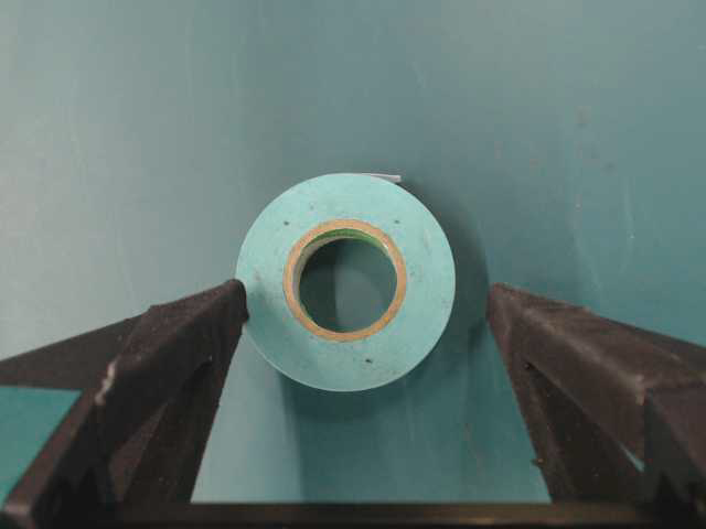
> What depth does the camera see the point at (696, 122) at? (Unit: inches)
I'd estimate 7.2 inches.
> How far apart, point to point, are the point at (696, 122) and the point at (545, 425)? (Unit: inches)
Looks like 4.1 inches.
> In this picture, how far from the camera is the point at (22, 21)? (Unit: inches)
Around 8.0 inches.
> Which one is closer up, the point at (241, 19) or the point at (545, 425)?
The point at (545, 425) sits closer.
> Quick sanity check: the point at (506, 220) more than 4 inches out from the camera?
Yes.
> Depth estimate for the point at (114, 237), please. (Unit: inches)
About 7.5 inches.
